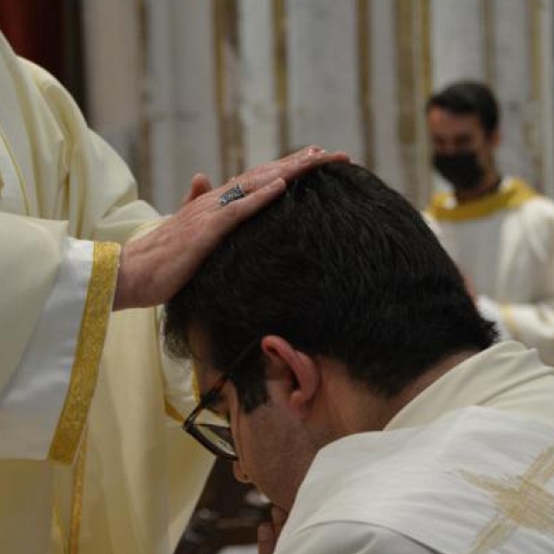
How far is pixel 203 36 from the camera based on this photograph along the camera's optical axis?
8.51 metres

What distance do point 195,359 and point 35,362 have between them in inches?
14.1

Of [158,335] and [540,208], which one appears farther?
[540,208]

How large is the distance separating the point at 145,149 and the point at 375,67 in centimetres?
90

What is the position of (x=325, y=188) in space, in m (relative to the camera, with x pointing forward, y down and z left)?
(2.76, -0.10, -0.05)

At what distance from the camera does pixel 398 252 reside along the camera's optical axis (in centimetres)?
263

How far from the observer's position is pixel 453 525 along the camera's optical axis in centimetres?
211

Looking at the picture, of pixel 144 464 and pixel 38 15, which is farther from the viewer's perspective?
pixel 38 15

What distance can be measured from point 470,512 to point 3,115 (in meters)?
1.74

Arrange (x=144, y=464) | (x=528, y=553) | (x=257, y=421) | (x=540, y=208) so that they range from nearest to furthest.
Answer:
(x=528, y=553) → (x=257, y=421) → (x=144, y=464) → (x=540, y=208)

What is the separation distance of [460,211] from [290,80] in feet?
2.52

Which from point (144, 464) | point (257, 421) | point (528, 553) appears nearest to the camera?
point (528, 553)

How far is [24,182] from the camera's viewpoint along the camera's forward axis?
3619 mm

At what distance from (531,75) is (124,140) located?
1.56 meters

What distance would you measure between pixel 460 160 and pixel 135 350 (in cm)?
475

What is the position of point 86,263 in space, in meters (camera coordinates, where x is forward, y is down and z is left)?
(3.11, -0.02, 0.24)

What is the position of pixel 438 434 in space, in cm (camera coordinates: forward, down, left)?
(228, 14, -15)

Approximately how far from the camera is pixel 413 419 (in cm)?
242

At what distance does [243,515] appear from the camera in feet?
23.8

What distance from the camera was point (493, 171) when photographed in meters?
8.42

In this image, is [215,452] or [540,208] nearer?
[215,452]

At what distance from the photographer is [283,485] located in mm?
2704

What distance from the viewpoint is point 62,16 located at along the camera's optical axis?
846cm
